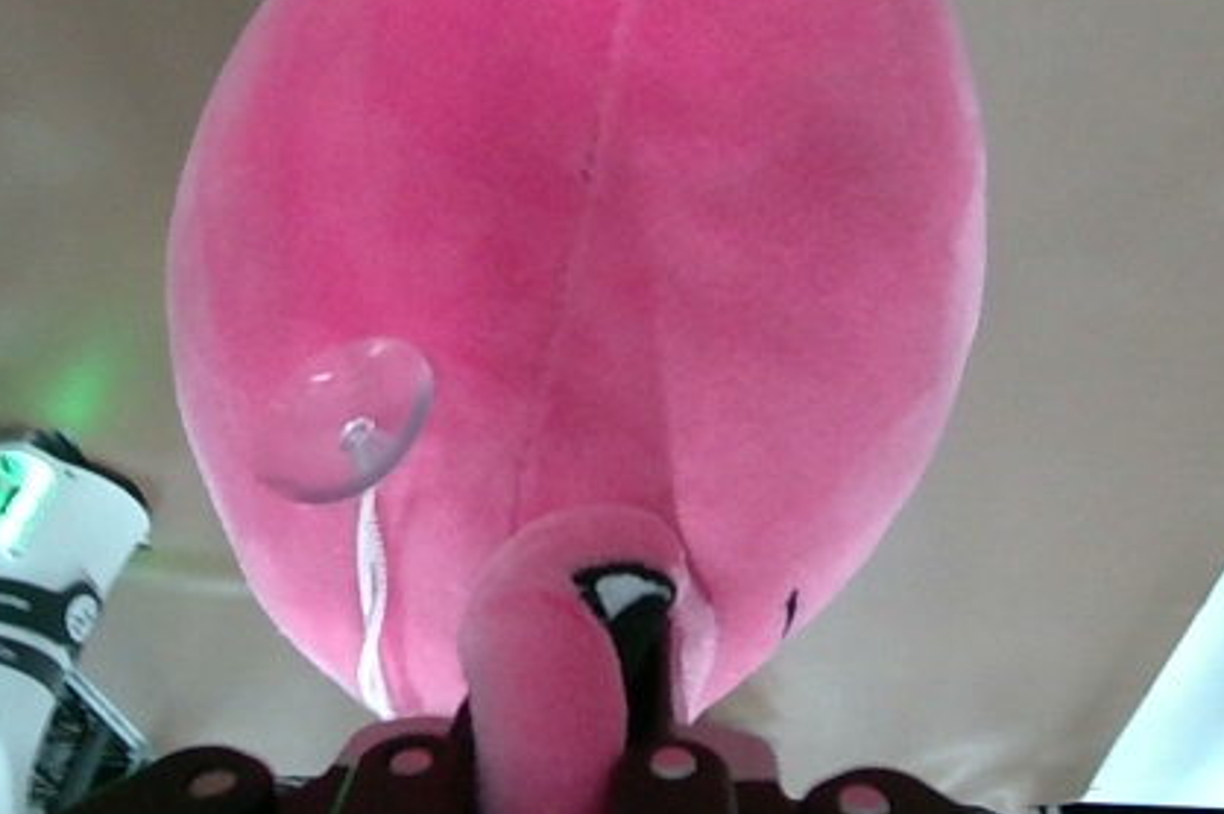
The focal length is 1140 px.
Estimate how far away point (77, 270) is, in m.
0.790
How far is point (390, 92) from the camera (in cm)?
15.9
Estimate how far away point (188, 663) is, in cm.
129.9
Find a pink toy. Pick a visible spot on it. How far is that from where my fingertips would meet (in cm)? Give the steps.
Where the fingertips would meet: at (581, 728), depth: about 16.4 cm
Pink toy: at (595, 112), depth: about 15.5 cm
Forward = object depth - fingertip depth = 15.5 - 16.4 = -0.9 cm
Right of the fingertips: about 0.3 cm
Down from the fingertips: about -8.8 cm
Distance = sqrt(forward^2 + right^2 + down^2) = sqrt((-0.9)^2 + 0.3^2 + (-8.8)^2) = 8.9 cm
